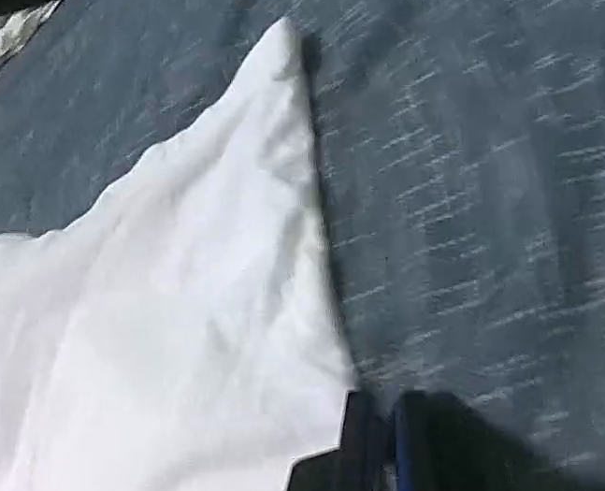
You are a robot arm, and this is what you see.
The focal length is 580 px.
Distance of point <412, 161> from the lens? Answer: 0.154 m
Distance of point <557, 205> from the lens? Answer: 0.121 m
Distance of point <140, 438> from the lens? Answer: 0.175 m
